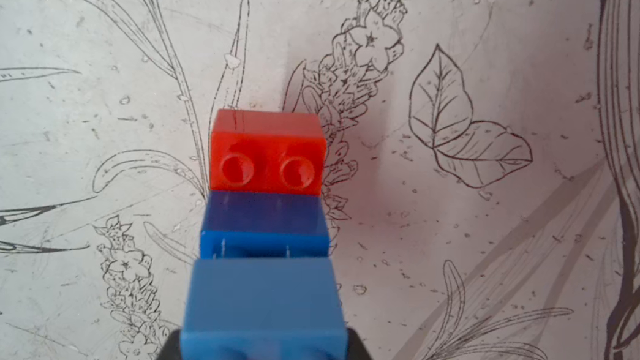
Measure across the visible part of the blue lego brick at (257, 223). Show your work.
Physical span ≈ 3.2 cm
Opposite edges: (202, 224), (325, 222)
Span in pixels = sqrt((325 - 202)^2 + (224 - 222)^2) = 123 px
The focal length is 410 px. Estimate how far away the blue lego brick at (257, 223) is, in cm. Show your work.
Depth = focal length * physical span / span in pixels = 410 * 3.2 / 123 = 10.7 cm
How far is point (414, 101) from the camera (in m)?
0.168
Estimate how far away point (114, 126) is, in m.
0.172
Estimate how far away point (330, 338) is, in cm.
8.1
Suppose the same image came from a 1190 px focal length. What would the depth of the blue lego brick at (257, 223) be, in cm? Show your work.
Depth = focal length * physical span / span in pixels = 1190 * 3.2 / 123 = 31.0 cm
